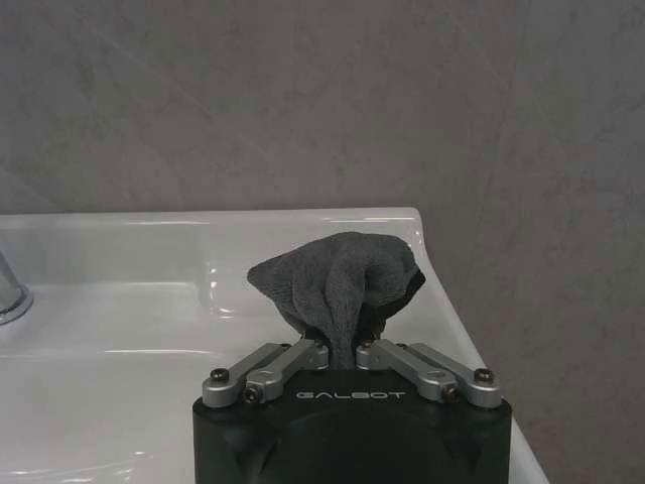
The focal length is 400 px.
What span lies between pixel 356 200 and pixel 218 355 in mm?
202

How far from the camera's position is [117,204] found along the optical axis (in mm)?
388

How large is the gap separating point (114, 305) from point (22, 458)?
13.4 cm

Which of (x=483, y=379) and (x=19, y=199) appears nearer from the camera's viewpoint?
(x=483, y=379)

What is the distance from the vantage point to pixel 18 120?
343 mm

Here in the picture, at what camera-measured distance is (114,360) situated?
32.8cm

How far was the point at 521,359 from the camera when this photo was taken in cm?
54.5

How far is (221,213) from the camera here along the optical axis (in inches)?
15.41

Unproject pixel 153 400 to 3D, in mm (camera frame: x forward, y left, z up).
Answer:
(316, 132, -127)

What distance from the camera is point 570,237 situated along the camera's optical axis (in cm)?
45.3

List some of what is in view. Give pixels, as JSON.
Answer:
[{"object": "towel", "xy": [338, 280]}]

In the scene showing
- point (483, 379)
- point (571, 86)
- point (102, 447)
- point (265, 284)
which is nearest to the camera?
point (483, 379)

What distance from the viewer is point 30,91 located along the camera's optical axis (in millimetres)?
332

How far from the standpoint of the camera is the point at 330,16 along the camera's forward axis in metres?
0.321

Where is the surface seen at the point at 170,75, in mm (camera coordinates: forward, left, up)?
(333, 124, 144)

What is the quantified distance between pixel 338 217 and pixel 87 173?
0.243 metres

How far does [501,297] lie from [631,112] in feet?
0.780

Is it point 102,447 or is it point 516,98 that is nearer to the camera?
point 102,447
